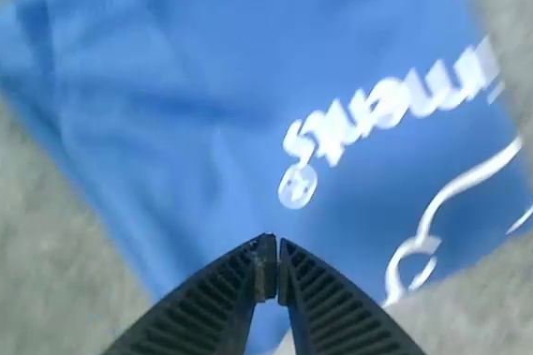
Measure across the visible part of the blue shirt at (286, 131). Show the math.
Physical span ≈ 18.6 cm
Opposite edges: (28, 131), (515, 131)
Apparent span = 515 − 28 = 487 px
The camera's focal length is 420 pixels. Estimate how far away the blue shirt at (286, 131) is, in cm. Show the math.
Distance from the camera = focal length × physical span ÷ apparent span = 420 × 18.6 ÷ 487 = 16.0 cm
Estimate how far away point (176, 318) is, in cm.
9.3
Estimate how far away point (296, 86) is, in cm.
15.5
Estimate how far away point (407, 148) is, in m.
0.16
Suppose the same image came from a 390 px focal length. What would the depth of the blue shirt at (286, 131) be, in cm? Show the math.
Distance from the camera = focal length × physical span ÷ apparent span = 390 × 18.6 ÷ 487 = 14.9 cm
